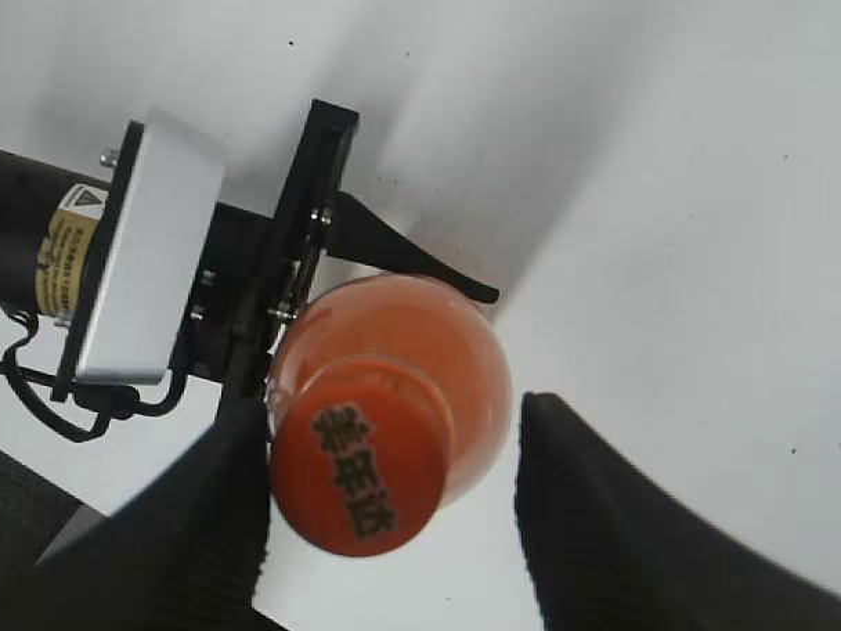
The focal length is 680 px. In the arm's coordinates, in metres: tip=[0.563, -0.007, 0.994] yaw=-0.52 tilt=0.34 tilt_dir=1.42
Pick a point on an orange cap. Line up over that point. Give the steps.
Orange cap: at (360, 450)
Going straight down, the gripper lands at: (395, 448)
Gap right in the picture ≈ -0.005 m
Gap up in the picture ≈ 0.004 m
Picture right, in the arm's axes = (cos(yaw), sin(yaw)) = (cos(-0.52), sin(-0.52)) = (0.868, -0.497)
Picture up, in the arm's axes = (-sin(yaw), cos(yaw)) = (0.497, 0.868)
Move = gap right × picture right + gap up × picture up = -0.005 × (0.868, -0.497) + 0.004 × (0.497, 0.868) = (-0.002, 0.006) m
Target = tip + move = (0.563, -0.007) + (-0.002, 0.006) = (0.561, -0.001) m
Length of the move = √((-0.002)² + 0.006²) = 0.006 m
Lined up before the move (within 0.02 m)? 0.006 < 0.02, so yes
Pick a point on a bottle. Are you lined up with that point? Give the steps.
Bottle: at (390, 390)
Going straight down, the gripper lands at: (395, 448)
Gap right in the picture ≈ 0.001 m
Gap up in the picture ≈ 0.013 m
Picture right, in the arm's axes = (cos(yaw), sin(yaw)) = (cos(-0.52), sin(-0.52)) = (0.868, -0.497)
Picture up, in the arm's axes = (-sin(yaw), cos(yaw)) = (0.497, 0.868)
Move = gap right × picture right + gap up × picture up = 0.001 × (0.868, -0.497) + 0.013 × (0.497, 0.868) = (0.007, 0.011) m
Target = tip + move = (0.563, -0.007) + (0.007, 0.011) = (0.570, 0.004) m
Length of the move = √(0.007² + 0.011²) = 0.013 m
Lined up (within 0.02 m)? 0.013 < 0.02, so yes
